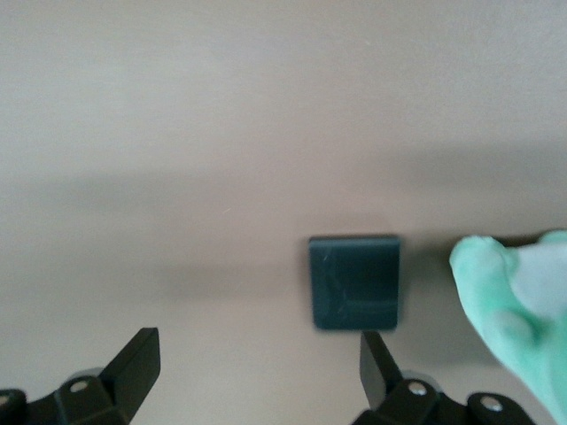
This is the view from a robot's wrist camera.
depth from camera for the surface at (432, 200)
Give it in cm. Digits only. 26.4
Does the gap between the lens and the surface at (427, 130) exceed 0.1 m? yes
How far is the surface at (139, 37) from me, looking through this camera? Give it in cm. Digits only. 25.3
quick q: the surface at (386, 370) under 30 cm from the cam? yes
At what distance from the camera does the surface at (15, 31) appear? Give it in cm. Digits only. 26.2
